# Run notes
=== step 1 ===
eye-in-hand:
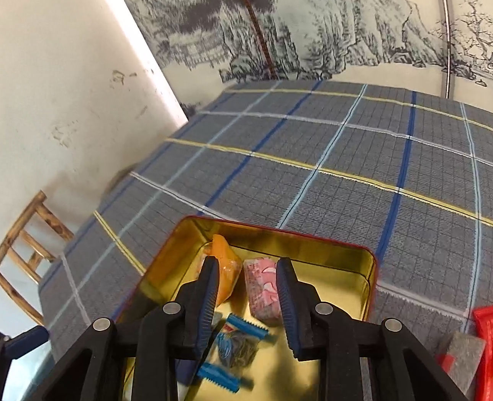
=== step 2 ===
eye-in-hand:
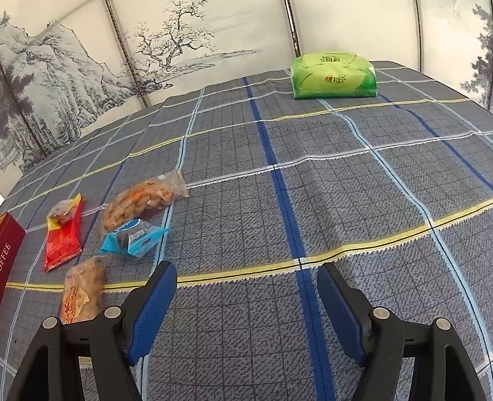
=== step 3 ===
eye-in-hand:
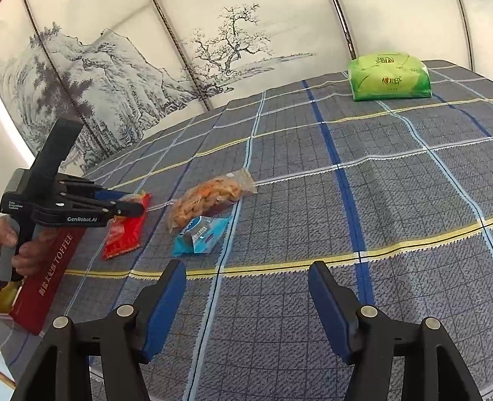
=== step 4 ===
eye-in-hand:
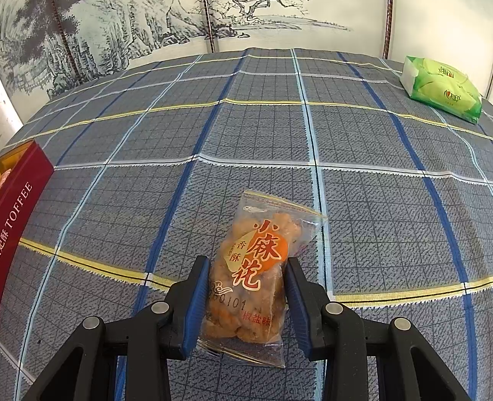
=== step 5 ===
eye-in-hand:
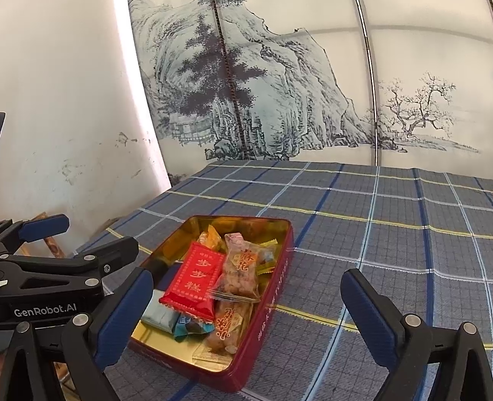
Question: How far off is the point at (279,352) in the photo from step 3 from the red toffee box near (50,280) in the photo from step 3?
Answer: 33.5 centimetres

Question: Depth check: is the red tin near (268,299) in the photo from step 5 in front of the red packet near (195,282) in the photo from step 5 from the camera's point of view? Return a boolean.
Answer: true

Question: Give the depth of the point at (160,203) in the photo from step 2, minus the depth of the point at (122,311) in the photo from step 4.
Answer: 9.3 centimetres

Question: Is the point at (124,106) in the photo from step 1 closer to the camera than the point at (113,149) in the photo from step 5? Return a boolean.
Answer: true

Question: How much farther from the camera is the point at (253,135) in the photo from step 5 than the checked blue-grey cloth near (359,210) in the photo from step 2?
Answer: 71.6 centimetres

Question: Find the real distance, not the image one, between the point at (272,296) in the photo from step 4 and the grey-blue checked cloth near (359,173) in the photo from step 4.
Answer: 12.9 centimetres

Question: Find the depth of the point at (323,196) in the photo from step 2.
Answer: 17.9 centimetres

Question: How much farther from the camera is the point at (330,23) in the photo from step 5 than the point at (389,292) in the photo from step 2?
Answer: 44.1 centimetres

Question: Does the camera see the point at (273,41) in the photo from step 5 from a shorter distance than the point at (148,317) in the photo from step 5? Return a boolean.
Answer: false

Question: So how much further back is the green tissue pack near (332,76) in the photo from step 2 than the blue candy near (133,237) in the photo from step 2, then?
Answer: 14.2 centimetres

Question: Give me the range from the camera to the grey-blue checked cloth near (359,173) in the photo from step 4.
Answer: 17.5 centimetres

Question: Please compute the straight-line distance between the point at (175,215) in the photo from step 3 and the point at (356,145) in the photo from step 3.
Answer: 20.8 centimetres

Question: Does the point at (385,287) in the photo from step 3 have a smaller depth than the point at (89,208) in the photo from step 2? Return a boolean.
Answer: true

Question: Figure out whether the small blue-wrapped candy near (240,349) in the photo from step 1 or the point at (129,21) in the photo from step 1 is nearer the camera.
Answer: the small blue-wrapped candy near (240,349) in the photo from step 1

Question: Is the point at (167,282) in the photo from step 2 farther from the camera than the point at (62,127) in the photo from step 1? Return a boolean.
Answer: false

